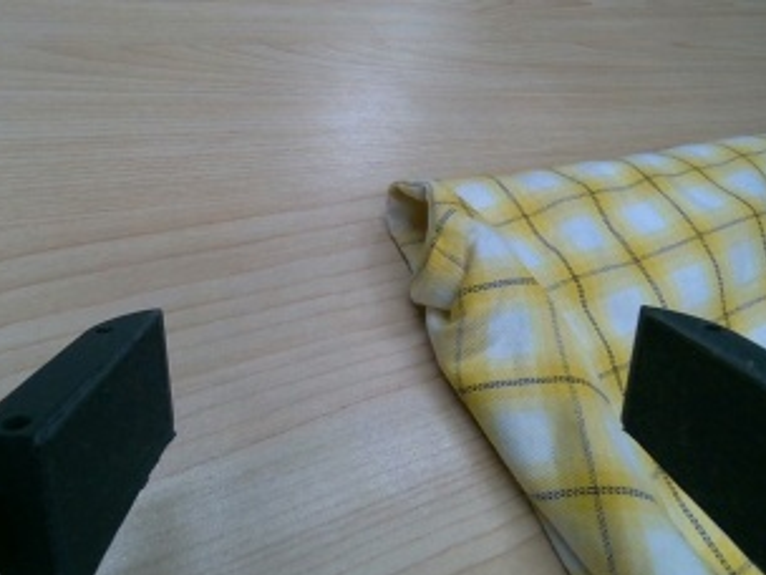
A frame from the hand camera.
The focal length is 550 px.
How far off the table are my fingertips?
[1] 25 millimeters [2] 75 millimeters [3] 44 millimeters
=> [3] 44 millimeters
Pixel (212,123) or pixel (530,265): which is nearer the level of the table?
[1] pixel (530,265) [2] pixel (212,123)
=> [2] pixel (212,123)
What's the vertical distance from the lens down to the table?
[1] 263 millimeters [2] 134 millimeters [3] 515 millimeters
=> [2] 134 millimeters
